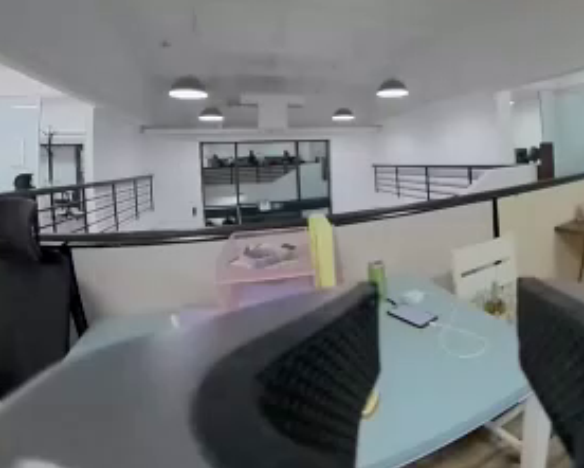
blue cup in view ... no
